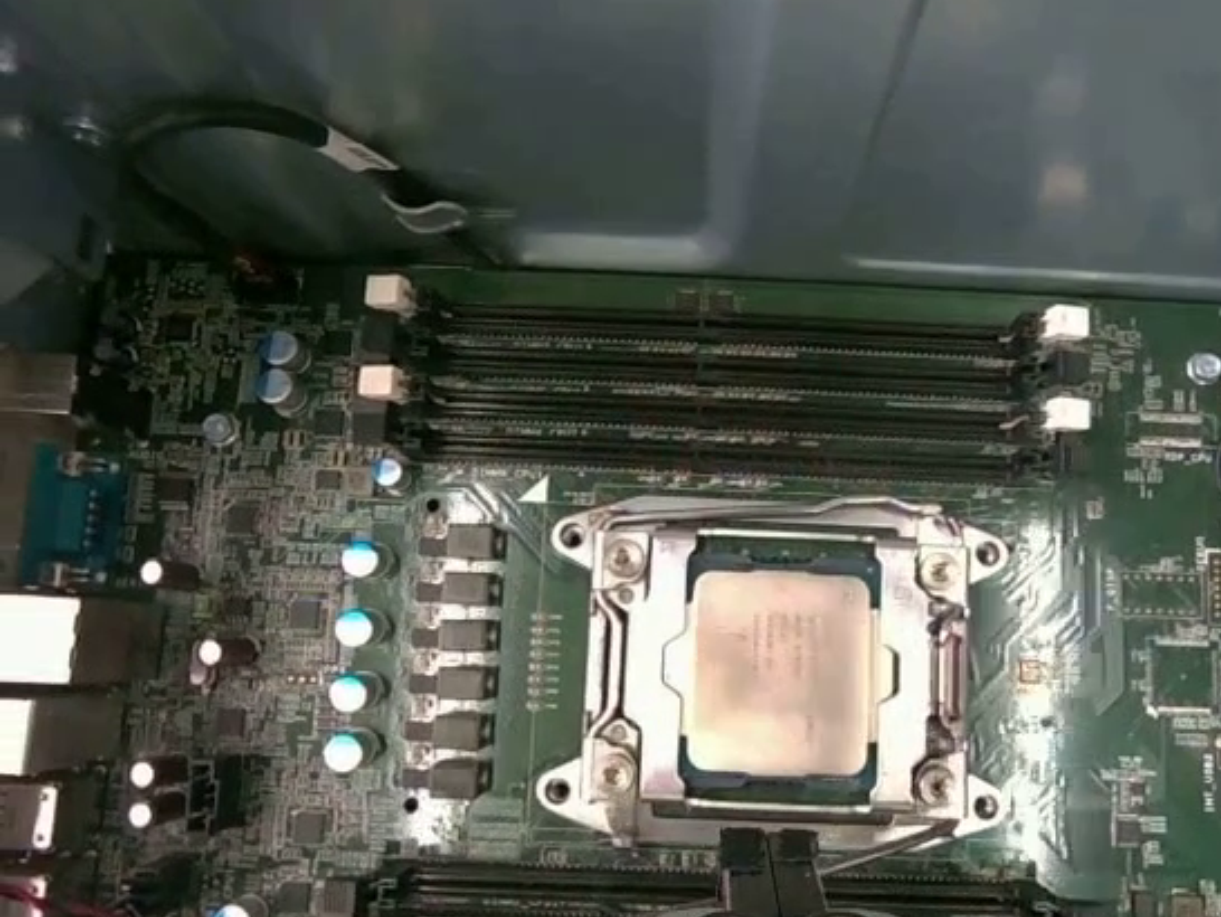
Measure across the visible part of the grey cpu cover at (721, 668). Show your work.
Actual span ≈ 8.3 cm
Endpoints: (586, 666), (967, 673)
Span in the image = √((967 - 586)² + (673 - 666)²) = 381 px
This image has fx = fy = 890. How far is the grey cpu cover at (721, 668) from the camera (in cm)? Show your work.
Distance from the camera = focal length · actual span / span in the image = 890 · 8.3 / 381 = 19.4 cm
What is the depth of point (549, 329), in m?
0.202
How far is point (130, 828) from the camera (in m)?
0.190
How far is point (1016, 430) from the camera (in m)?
0.199
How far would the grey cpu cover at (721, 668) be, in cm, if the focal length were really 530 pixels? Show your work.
Distance from the camera = focal length · actual span / span in the image = 530 · 8.3 / 381 = 11.5 cm
